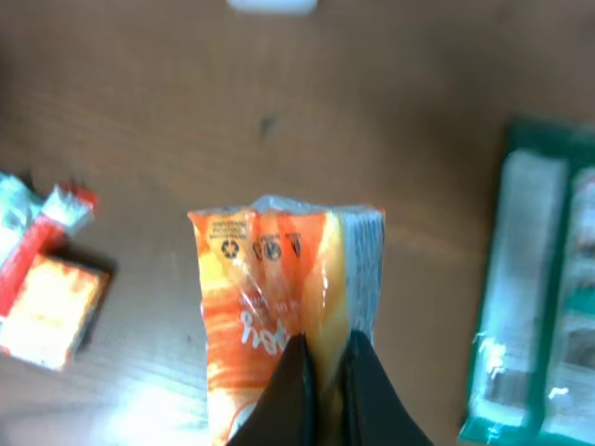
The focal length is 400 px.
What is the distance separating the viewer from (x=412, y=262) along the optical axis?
362mm

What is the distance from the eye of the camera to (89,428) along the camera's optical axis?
1.125ft

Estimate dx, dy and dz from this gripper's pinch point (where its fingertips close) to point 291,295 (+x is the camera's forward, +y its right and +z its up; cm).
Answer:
(0.2, -0.7, 1.7)

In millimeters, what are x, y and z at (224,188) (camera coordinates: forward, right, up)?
(367, -65, 31)

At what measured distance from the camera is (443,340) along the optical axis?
35.5cm

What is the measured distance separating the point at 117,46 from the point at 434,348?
0.402m

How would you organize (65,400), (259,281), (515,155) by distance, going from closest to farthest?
(259,281) → (65,400) → (515,155)

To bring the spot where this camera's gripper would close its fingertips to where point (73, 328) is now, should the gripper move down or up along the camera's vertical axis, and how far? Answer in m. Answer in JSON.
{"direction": "down", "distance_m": 0.049}

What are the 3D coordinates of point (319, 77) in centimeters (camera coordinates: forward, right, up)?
(38.1, 2.1, 13.8)

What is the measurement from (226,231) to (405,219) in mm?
289

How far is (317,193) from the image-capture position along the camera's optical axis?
36.8 centimetres

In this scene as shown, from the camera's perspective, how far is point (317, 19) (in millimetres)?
388

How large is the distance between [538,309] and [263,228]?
0.342m

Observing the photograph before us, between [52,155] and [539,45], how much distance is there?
18.83 inches

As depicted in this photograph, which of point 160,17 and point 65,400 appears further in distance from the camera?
point 160,17

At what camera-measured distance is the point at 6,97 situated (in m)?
0.373

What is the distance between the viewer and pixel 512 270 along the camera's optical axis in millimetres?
351

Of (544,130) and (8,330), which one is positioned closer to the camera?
(8,330)

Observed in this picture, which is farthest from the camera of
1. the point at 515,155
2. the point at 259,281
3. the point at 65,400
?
the point at 515,155

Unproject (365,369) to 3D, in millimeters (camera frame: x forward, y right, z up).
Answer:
(73, 12, -27)

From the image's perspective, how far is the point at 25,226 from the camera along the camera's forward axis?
1.113 feet

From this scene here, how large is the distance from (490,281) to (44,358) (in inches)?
14.79

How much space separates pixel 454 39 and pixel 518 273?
236 mm

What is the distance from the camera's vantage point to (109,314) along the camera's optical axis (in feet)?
1.160

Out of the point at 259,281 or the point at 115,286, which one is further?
the point at 115,286

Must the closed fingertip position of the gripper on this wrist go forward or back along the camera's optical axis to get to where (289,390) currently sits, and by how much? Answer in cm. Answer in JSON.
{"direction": "back", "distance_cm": 2.7}

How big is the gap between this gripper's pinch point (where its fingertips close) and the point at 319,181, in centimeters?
28.5
